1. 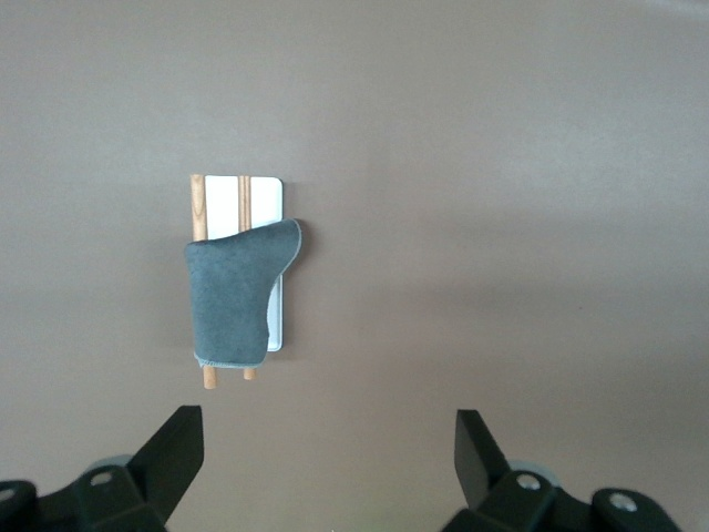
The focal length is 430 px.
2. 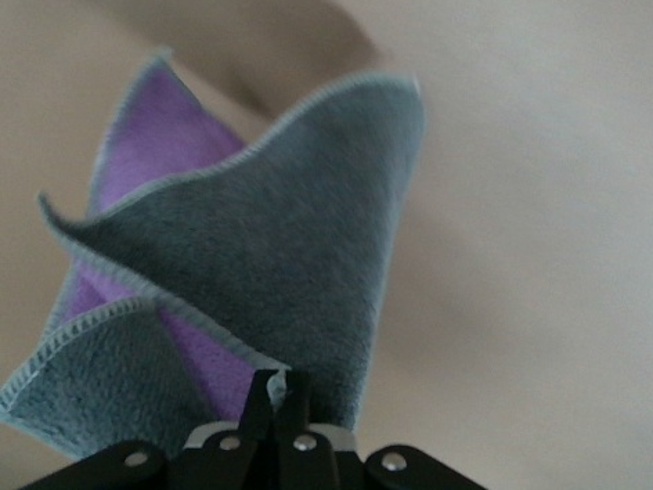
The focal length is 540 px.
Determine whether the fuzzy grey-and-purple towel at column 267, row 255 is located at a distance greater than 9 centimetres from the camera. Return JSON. {"value": true}
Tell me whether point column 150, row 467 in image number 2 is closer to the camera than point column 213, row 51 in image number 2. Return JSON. {"value": true}
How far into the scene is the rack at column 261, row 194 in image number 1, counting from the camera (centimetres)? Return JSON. {"value_cm": 56.7}
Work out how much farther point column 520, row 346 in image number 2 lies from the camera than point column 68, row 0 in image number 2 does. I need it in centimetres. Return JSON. {"value_cm": 21.2}
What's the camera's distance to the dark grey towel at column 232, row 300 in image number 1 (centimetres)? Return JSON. {"value_cm": 47.7}
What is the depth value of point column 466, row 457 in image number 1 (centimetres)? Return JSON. {"value_cm": 13.6}
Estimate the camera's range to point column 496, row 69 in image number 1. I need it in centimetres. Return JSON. {"value_cm": 54.8}
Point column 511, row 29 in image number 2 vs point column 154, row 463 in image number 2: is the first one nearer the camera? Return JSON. {"value": false}
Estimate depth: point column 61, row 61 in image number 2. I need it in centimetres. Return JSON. {"value_cm": 32.0}
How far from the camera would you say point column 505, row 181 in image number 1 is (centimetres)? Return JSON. {"value_cm": 57.4}
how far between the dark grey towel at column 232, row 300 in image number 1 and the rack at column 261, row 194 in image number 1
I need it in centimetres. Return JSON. {"value_cm": 16.2}
